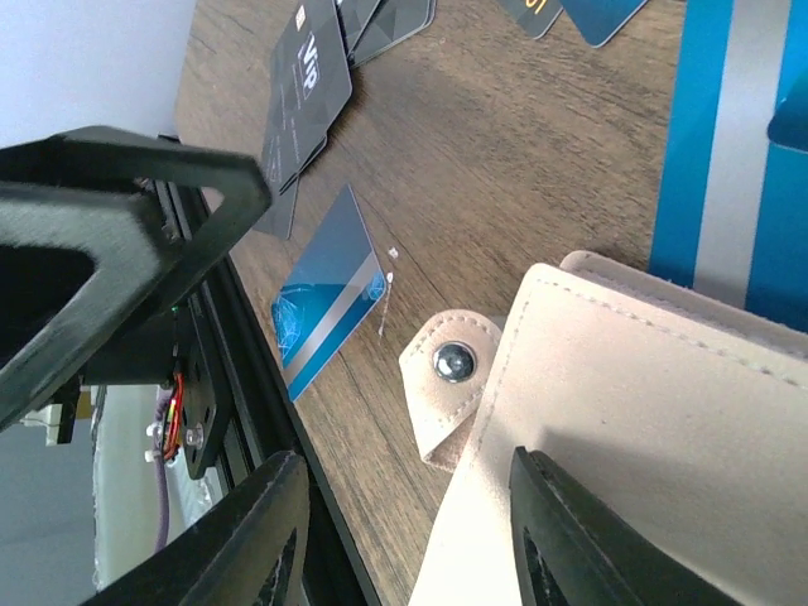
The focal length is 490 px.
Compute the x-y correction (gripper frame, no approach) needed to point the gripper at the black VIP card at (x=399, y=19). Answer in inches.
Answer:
Left by 0.2 in, up by 3.5 in
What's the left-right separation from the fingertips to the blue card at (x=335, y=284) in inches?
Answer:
Left by 1.2 in
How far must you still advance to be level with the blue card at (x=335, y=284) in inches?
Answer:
About 4.3 in
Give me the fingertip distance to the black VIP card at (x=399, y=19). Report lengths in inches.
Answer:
About 6.1 in
